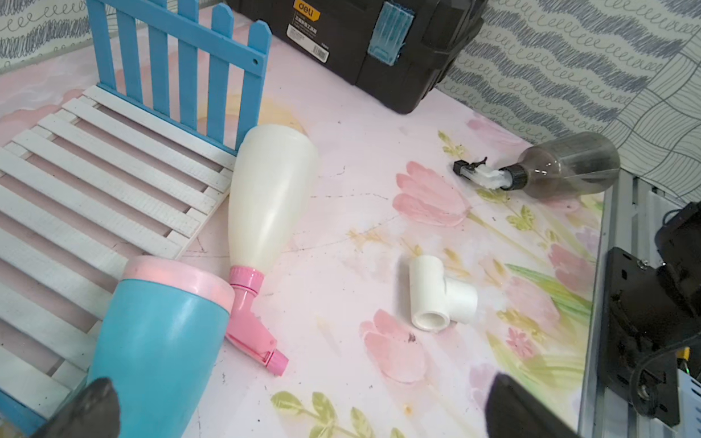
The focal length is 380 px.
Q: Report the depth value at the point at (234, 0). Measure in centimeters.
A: Its depth is about 63.6 centimeters.
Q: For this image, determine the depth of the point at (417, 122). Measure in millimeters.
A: 613 millimeters from the camera.
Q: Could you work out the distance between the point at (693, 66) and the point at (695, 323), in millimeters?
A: Close to 375 millimeters.
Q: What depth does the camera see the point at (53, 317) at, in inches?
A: I'd say 10.7 inches.
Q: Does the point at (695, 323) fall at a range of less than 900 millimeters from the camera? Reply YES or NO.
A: YES
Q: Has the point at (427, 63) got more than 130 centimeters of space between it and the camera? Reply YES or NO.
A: NO
